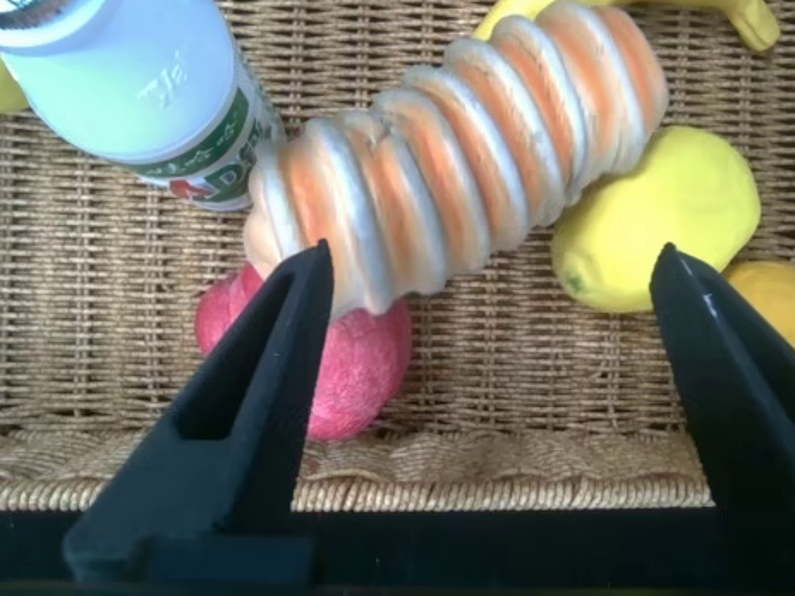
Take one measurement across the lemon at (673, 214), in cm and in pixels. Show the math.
True size ≈ 7.9 cm
Endpoints: (573, 296), (742, 158)
Size in the image = √((742 − 573)² + (296 − 158)²) = 218 px
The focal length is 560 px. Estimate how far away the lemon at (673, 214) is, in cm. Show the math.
Distance = focal length × true size ÷ size in the image = 560 × 7.9 ÷ 218 = 20.3 cm
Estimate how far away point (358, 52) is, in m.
0.238
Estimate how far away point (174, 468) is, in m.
0.070
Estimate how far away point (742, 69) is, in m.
0.255
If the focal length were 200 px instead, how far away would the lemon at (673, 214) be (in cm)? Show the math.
Distance = focal length × true size ÷ size in the image = 200 × 7.9 ÷ 218 = 7.2 cm
